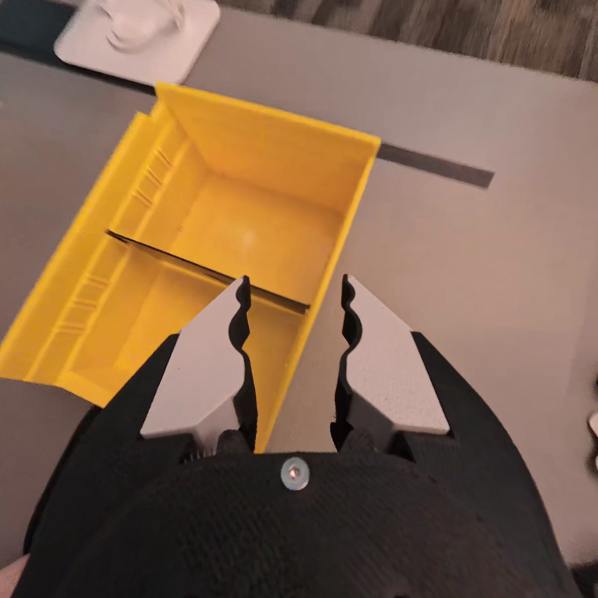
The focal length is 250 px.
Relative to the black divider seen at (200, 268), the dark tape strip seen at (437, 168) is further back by 0.054 m.
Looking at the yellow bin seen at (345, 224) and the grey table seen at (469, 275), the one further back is the grey table.
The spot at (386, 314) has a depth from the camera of 0.103 m.
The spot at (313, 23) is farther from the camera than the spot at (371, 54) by 0.952 m.
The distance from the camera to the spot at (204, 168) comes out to 0.312 m.
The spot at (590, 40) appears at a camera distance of 1.125 m.
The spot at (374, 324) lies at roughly 0.098 m from the camera.
